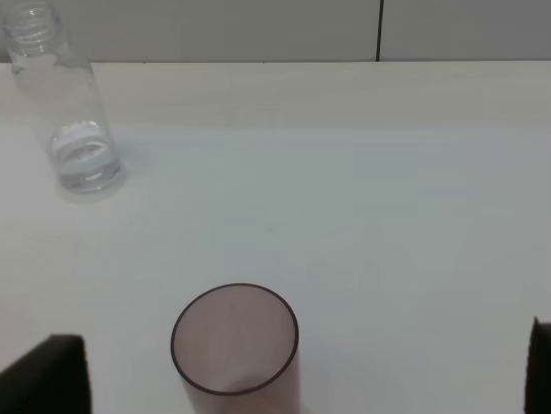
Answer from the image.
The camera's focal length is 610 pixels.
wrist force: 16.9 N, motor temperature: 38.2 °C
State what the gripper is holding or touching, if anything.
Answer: The gripper isn't holding or touching anything.
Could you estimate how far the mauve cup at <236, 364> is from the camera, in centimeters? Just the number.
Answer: 40.2
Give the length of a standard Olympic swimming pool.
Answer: 50 metres
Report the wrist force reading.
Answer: 16.9 N
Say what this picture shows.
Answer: A clear bottle and a mauve cylindrical object with a dark rim stand on a white surface, with dark gripper fingers at the lower edges.
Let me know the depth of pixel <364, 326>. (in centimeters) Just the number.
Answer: 44.4
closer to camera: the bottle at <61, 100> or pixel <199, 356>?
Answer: pixel <199, 356>
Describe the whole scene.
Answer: A white tabletop fills most of the view, with a grey panelled surface behind it. A transparent bottle stands at the upper left, and a mauve cylinder with a thin dark rim is near the bottom, left of centre. Dark gripper fingers show at the lower left and right edges.
